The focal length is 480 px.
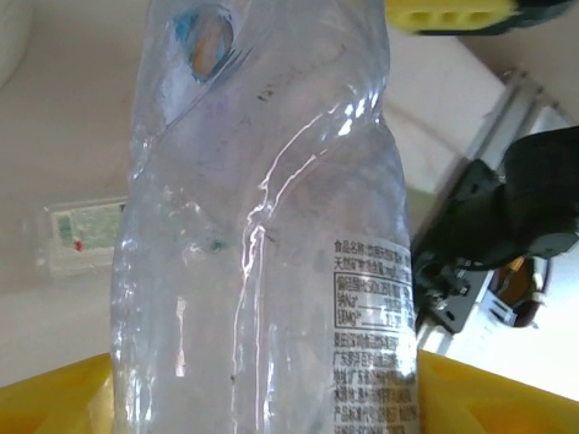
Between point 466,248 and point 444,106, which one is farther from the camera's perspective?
point 444,106

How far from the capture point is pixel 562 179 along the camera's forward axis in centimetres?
36.3

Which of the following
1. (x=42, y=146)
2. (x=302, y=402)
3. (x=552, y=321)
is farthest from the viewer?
(x=552, y=321)

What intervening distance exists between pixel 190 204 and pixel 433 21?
16.0 centimetres

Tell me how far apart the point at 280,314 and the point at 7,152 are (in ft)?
1.05

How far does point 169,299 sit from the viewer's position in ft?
0.25

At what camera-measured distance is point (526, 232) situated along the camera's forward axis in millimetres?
386

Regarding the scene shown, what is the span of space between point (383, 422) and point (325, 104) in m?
0.05

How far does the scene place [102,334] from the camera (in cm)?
30.9

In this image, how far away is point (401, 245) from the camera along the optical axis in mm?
86

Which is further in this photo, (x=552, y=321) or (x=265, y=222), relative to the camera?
(x=552, y=321)

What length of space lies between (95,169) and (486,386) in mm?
324

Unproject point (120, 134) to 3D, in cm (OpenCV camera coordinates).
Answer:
(-13.1, -6.5, 36.4)

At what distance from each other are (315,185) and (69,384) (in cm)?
5.1

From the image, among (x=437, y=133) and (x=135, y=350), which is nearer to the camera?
(x=135, y=350)

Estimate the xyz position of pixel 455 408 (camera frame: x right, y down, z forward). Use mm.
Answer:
(23, 27, 70)

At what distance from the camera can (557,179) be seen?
365mm

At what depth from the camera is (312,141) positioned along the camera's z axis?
0.08 meters

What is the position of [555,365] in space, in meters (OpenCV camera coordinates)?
(0.257, 0.144, 0.494)

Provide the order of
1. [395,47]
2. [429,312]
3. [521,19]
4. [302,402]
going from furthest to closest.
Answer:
[395,47] > [429,312] > [521,19] > [302,402]

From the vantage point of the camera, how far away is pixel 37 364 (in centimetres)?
28.5

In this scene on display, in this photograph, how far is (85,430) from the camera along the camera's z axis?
2.70 inches

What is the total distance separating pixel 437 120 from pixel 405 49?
9.6cm
